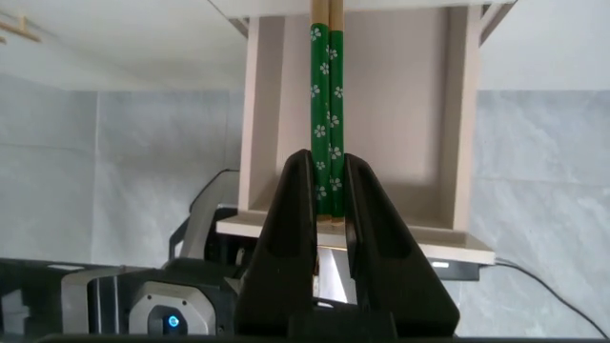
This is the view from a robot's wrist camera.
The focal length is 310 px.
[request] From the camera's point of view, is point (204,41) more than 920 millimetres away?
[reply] No.
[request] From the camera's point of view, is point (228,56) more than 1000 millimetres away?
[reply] No.
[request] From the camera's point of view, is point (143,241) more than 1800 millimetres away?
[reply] No.
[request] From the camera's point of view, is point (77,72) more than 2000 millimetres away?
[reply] No.
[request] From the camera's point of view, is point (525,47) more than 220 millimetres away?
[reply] Yes.
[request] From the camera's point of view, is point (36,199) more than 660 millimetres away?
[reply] Yes.
